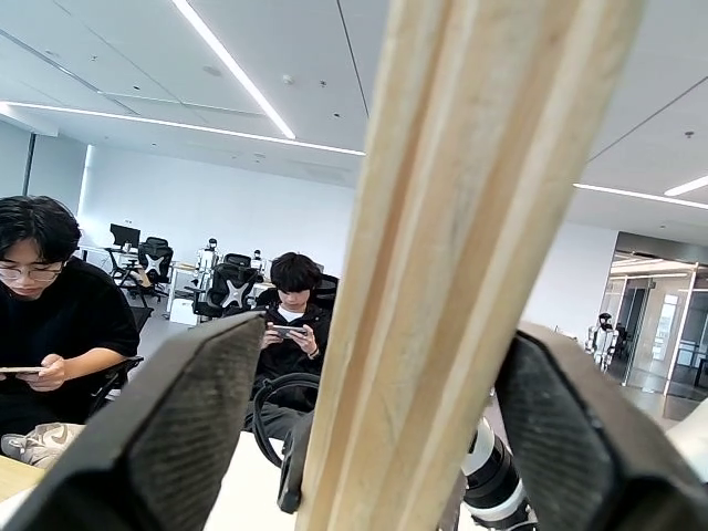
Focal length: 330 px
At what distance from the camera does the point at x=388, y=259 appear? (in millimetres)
The depth is 68 millimetres.
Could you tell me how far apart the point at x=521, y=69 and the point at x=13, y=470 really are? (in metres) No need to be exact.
The distance is about 0.81 metres.
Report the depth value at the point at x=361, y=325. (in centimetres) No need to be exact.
I'd estimate 7 centimetres.
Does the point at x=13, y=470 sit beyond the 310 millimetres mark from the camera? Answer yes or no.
yes
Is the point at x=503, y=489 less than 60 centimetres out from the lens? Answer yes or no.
yes
